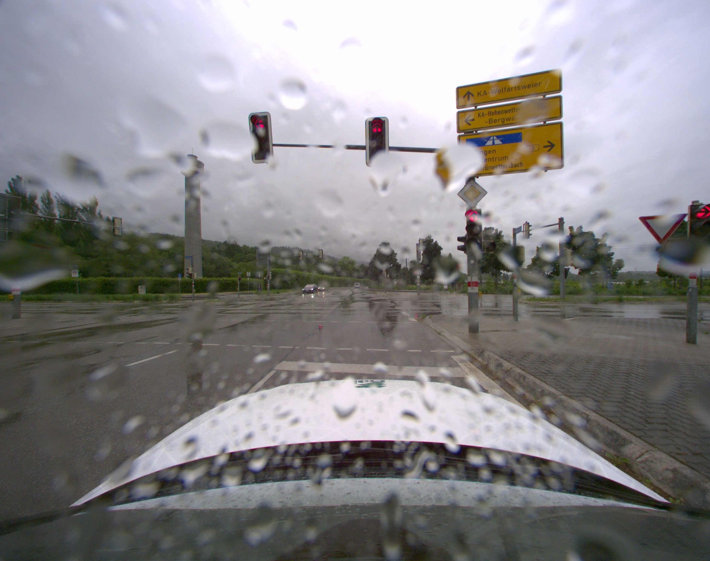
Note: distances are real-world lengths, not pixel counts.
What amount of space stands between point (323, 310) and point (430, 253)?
3421 cm

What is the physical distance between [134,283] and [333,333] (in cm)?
4813

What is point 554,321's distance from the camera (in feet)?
30.8

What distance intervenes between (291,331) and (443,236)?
214 inches

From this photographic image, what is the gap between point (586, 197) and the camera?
23.3ft

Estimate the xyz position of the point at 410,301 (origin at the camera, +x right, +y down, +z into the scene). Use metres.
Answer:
(3.76, 1.65, 19.93)

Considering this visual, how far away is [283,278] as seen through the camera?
49.7m

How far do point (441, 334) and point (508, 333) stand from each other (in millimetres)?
1790

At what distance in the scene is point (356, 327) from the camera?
8.74 meters

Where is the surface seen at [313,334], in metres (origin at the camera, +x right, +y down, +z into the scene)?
(-1.33, 1.57, 7.58)

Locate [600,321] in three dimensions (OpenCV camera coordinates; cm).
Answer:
(841, 146, 931)

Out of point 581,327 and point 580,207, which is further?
point 581,327

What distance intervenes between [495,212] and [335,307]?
10.5 metres

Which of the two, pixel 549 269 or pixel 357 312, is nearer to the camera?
pixel 357 312

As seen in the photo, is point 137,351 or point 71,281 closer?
point 137,351

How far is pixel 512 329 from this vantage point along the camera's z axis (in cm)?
794

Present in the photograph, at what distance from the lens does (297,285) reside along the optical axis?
54033mm

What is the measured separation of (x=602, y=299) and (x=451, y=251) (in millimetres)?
15511

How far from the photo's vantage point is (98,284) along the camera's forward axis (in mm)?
39932

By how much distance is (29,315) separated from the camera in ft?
49.4

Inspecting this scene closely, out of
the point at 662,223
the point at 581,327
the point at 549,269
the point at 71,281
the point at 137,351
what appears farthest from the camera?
the point at 549,269

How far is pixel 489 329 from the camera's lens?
306 inches

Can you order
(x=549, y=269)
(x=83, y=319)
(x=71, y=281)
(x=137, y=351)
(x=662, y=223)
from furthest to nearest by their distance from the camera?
1. (x=549, y=269)
2. (x=71, y=281)
3. (x=83, y=319)
4. (x=662, y=223)
5. (x=137, y=351)
